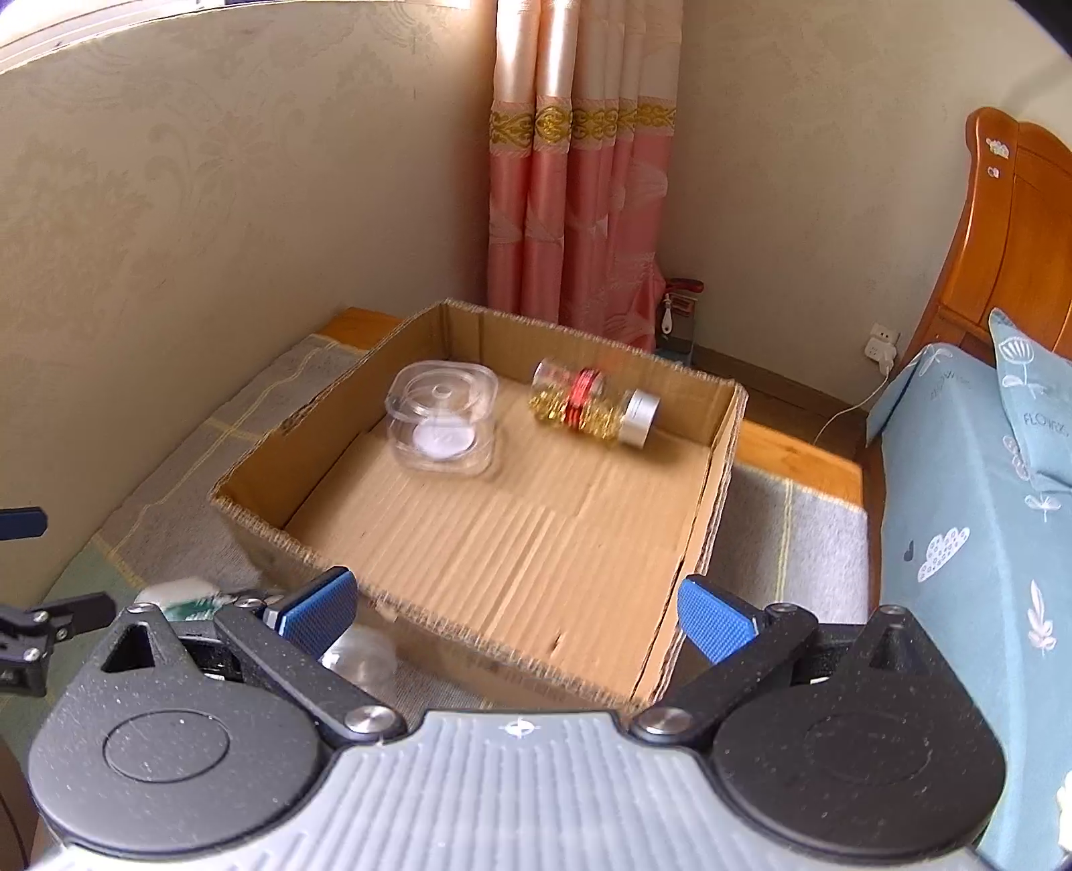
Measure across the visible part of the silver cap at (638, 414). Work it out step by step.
Real size: about 3.9 cm
Opposite edges: (629, 444), (646, 393)
Apparent size = sqrt((646 - 629)^2 + (444 - 393)^2) = 54 px
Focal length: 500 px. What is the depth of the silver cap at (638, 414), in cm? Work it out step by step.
Distance = focal length * real size / apparent size = 500 * 3.9 / 54 = 36.1 cm
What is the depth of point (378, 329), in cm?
49.9
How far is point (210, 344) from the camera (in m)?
0.382
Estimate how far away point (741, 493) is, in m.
0.357
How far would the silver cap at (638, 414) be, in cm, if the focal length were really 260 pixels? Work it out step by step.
Distance = focal length * real size / apparent size = 260 * 3.9 / 54 = 18.8 cm
